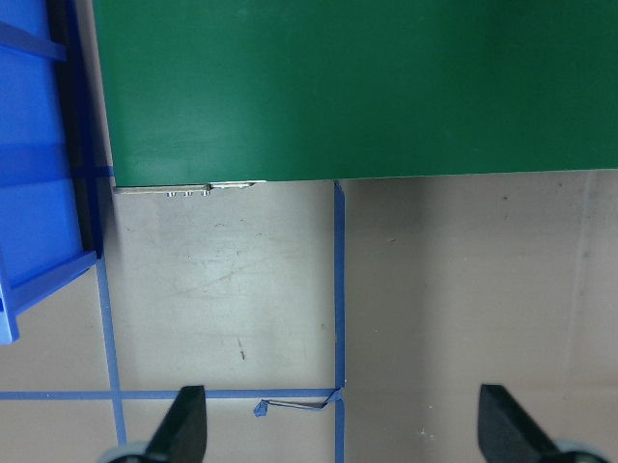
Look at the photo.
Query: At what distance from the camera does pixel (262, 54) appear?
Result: 34 centimeters.
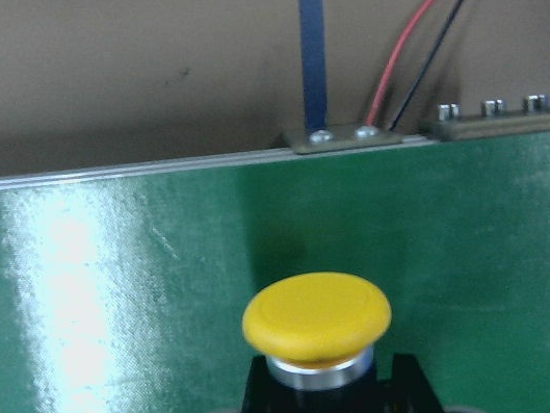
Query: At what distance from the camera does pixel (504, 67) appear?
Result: 21 centimeters.
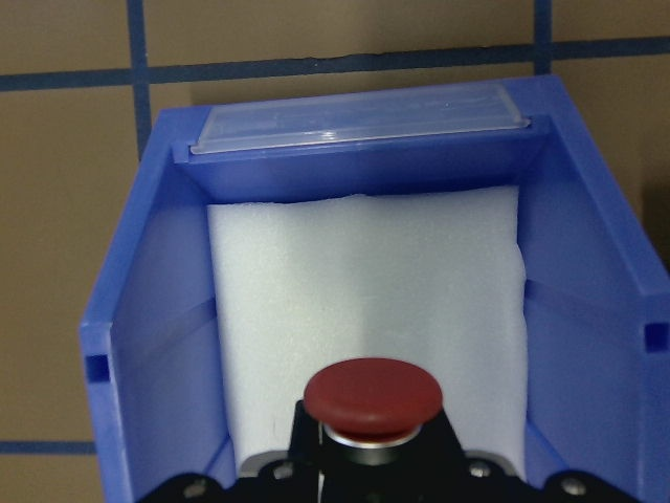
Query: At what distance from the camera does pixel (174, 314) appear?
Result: 22 centimeters.
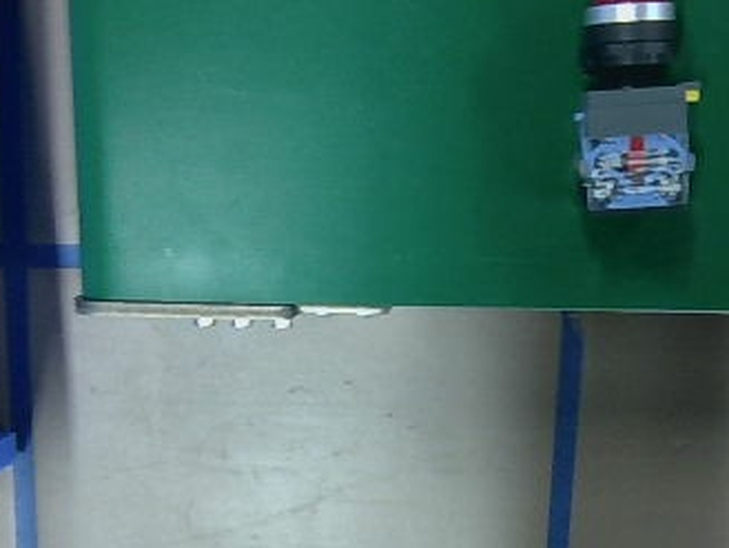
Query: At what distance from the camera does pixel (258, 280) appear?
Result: 38 centimeters.
